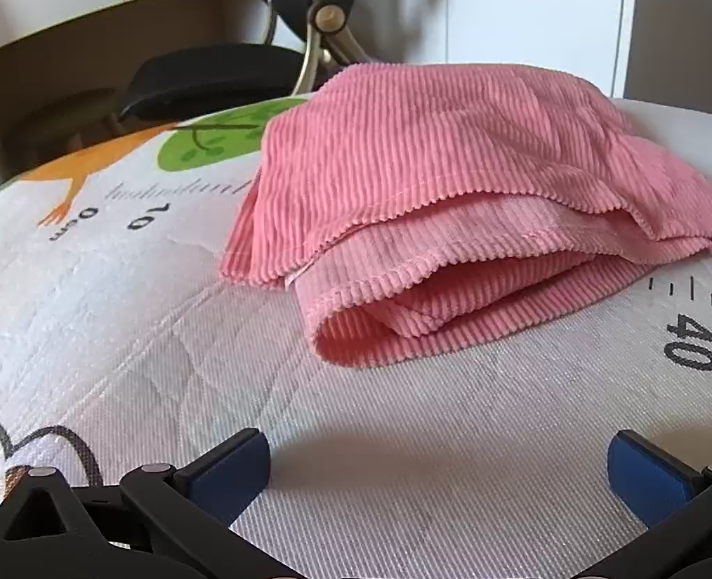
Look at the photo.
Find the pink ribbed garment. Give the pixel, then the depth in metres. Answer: (465, 199), 0.188 m
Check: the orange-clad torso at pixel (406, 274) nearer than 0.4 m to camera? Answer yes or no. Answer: Not visible
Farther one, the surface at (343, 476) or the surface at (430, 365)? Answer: The surface at (430, 365)
